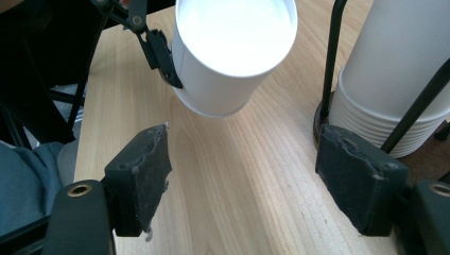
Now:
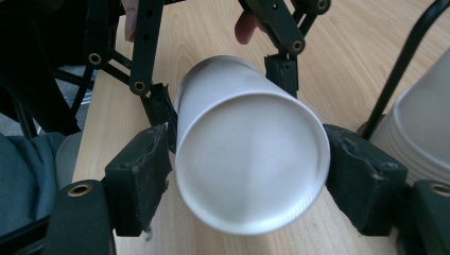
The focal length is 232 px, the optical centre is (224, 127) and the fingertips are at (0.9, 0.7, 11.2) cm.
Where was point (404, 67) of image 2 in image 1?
[338, 33]
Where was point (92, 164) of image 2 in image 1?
[91, 164]
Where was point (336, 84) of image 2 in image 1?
[303, 67]
